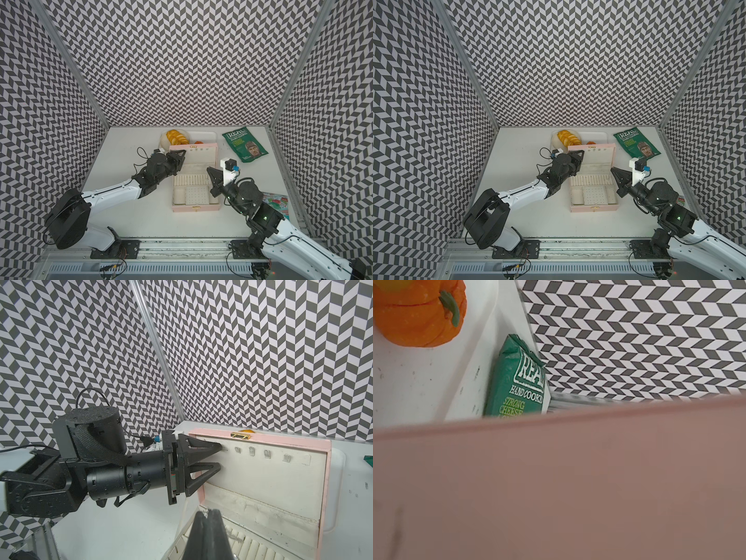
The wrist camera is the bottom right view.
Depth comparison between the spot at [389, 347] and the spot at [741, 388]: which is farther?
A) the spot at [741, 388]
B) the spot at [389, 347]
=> A
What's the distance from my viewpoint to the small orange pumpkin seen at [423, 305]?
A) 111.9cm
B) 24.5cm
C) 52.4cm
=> B
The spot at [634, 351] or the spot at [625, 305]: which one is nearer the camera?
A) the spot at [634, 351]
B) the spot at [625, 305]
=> B
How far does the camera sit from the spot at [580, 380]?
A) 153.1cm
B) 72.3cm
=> B
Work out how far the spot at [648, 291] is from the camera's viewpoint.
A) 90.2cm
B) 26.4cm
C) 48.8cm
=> C
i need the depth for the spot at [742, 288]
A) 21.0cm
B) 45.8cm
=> B
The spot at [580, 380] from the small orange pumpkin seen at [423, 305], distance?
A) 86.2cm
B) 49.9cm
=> B
